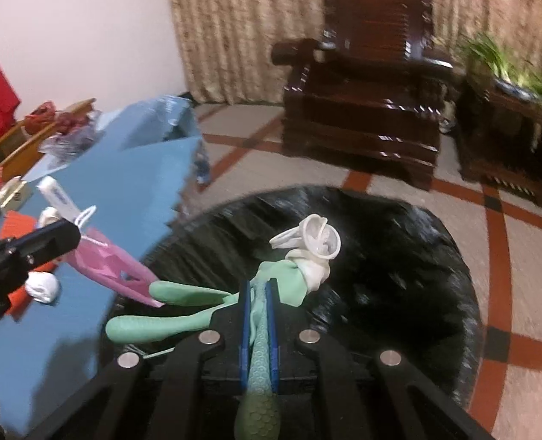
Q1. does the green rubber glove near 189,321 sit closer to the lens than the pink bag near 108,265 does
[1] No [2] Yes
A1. [2]

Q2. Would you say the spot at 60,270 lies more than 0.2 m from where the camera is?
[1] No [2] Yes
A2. [2]

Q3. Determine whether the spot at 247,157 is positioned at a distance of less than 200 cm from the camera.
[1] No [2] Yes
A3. [2]

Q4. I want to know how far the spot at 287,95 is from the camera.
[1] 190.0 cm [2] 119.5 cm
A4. [2]

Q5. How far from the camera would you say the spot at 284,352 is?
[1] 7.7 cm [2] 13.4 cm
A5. [1]

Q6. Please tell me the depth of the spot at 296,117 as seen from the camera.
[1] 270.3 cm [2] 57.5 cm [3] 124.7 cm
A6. [3]

